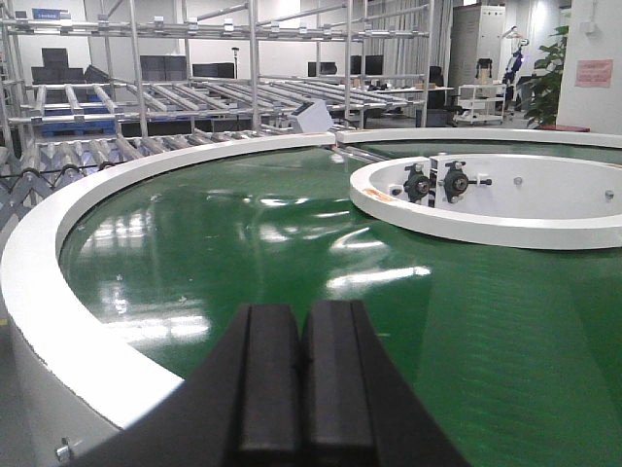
How distant is the point at (556, 359) from the point at (63, 393) (centimeters)? Answer in JSON.
Answer:
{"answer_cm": 41.2}
Okay, the point at (296, 283) versus the point at (304, 227): which one's closer to the camera? Answer in JSON.
Answer:
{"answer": "point at (296, 283)"}
Range to the point at (66, 396) (centimeters)? Answer in JSON.
Answer:
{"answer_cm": 35.6}
The point at (109, 254): less than 50 cm from camera? Answer in JSON.
Answer:
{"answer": false}
How much distance separates the camera from the point at (63, 393) (centimeters)? Answer in JSON.
Answer:
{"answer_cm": 35.8}
distance camera the point at (556, 359)
I need it in centimeters. Answer in JSON.
Answer:
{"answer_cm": 43.7}
Compute the depth of the point at (325, 396) in camera coordinates. I need it in centimeters. Answer in JSON.
Answer:
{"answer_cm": 8.6}
